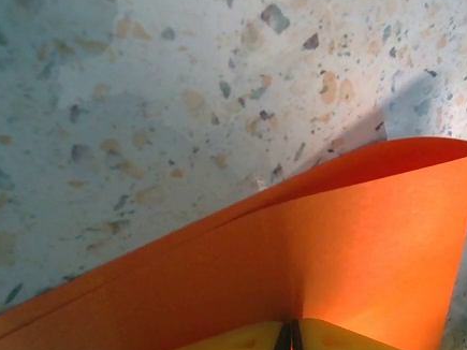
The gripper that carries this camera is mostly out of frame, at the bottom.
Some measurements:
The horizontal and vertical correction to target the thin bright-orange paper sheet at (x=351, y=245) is 1 cm to the right and 2 cm up.
